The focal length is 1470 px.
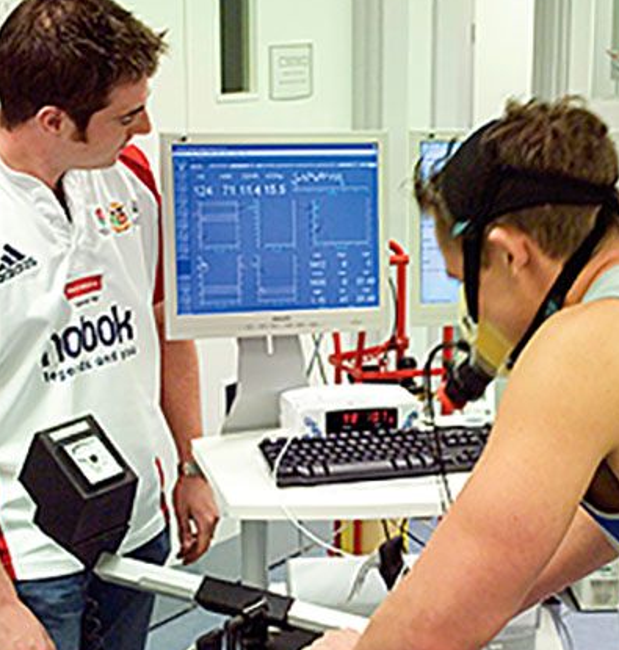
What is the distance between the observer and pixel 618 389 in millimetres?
1351

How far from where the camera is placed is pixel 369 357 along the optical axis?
291 cm

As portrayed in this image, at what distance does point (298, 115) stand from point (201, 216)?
1756mm

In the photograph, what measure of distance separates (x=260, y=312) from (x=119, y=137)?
580mm

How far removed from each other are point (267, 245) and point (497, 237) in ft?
3.43

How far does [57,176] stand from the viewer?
2.08 meters

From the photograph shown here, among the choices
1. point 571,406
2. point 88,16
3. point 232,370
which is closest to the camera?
point 571,406

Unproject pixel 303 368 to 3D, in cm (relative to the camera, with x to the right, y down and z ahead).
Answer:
(-1, 8, 266)

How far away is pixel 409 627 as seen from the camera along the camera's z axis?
4.61ft

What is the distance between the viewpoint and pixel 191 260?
248cm

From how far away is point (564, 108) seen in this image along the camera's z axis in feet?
5.25

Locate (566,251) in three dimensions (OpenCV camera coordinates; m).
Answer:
(0.27, -0.08, 1.54)

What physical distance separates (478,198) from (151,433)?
0.81 metres

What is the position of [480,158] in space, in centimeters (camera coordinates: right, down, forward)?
(18, -17, 155)

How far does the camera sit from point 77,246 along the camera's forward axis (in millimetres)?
2088

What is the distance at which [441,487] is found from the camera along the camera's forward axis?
231 cm

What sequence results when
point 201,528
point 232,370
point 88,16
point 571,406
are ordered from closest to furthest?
point 571,406 → point 88,16 → point 201,528 → point 232,370

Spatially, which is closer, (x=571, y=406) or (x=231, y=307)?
(x=571, y=406)

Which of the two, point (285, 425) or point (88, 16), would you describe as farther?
point (285, 425)

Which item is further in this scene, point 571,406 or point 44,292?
point 44,292

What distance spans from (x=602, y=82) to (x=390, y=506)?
3.62 m

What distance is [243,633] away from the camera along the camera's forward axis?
4.84 ft

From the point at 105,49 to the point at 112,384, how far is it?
0.47 meters
